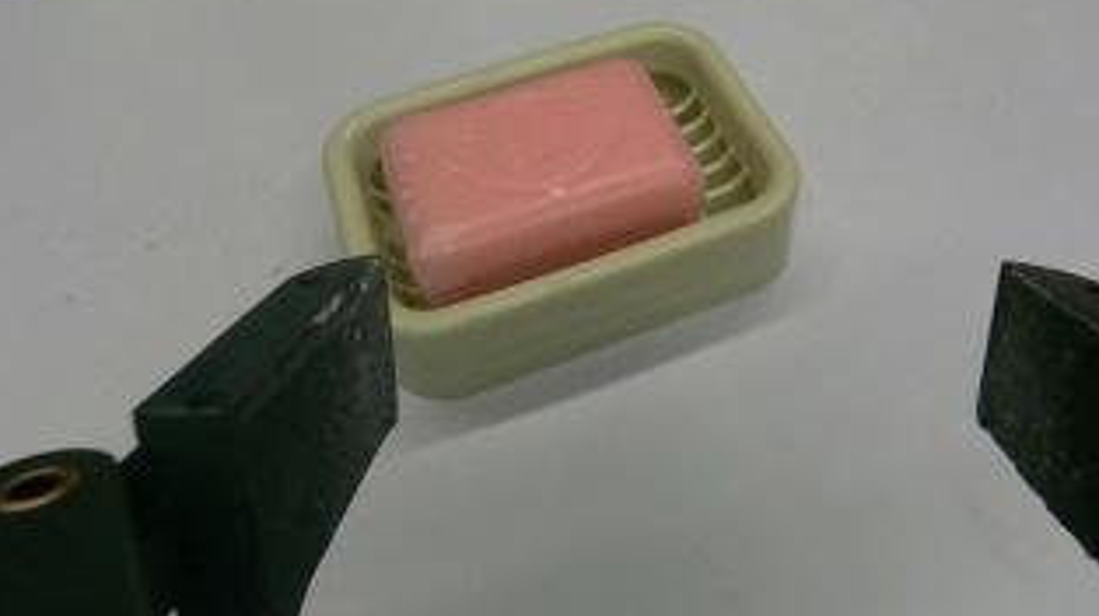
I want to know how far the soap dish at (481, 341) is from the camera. 0.189 meters
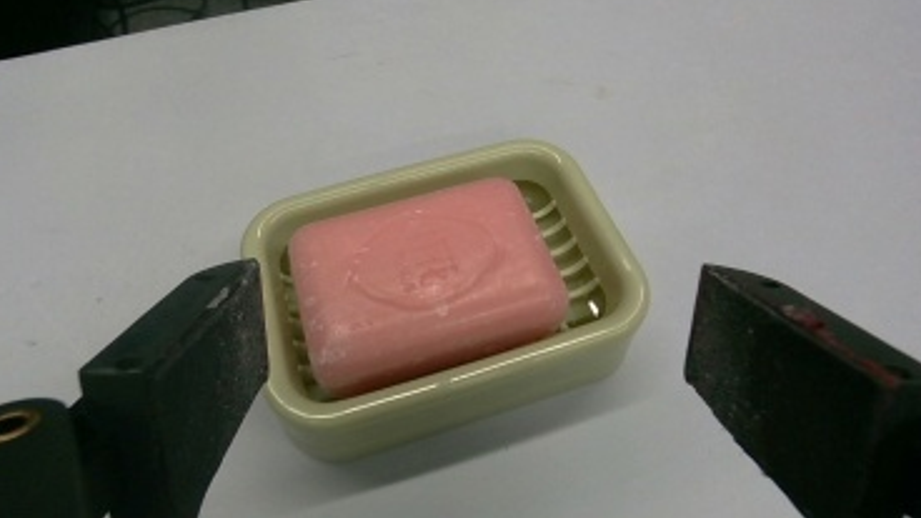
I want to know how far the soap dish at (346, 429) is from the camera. 0.153 meters
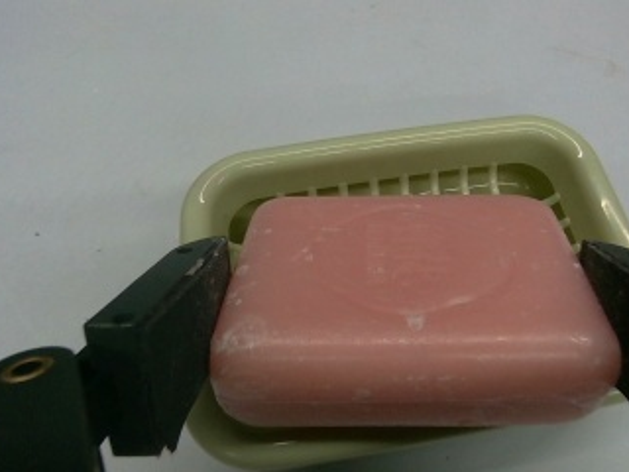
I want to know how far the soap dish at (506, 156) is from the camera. 0.135 meters
